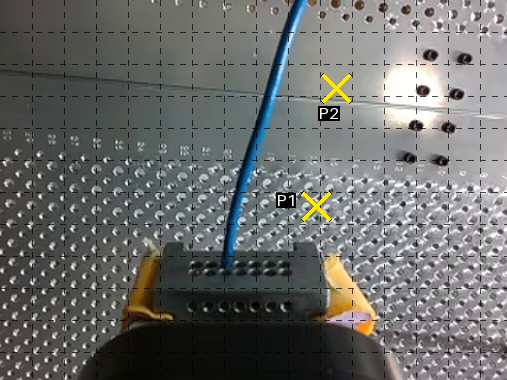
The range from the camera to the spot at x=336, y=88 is 42.8 cm.
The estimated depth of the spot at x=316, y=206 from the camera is 45.8 cm.
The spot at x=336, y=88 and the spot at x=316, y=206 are 11.1 cm apart.
